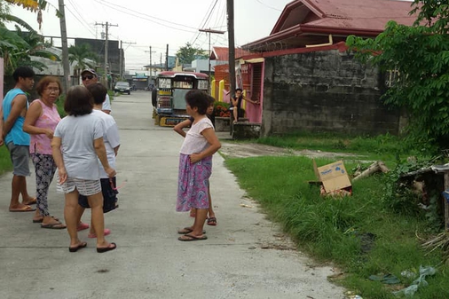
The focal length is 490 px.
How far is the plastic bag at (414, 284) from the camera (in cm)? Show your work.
Edge pixels: (402, 295), (432, 266)
Actual size: about 32.4 cm
Apparent size = sqrt((432 - 402)^2 + (295 - 266)^2) = 42 px
Depth = focal length * actual size / apparent size = 490 * 32.4 / 42 = 378.0 cm
